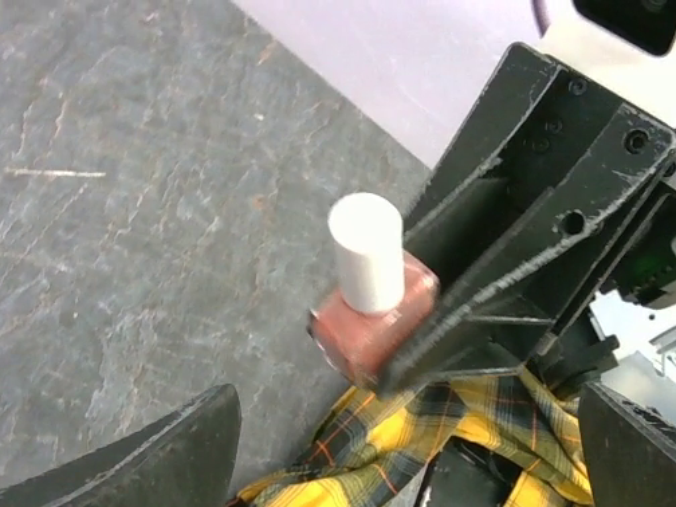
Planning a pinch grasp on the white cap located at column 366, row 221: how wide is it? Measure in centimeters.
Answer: Approximately 1.5 cm.
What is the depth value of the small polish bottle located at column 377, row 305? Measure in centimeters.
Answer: Approximately 14.7 cm.
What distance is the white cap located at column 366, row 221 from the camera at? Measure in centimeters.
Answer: Approximately 12.7 cm.
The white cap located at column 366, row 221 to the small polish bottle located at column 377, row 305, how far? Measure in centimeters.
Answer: Approximately 2.7 cm.
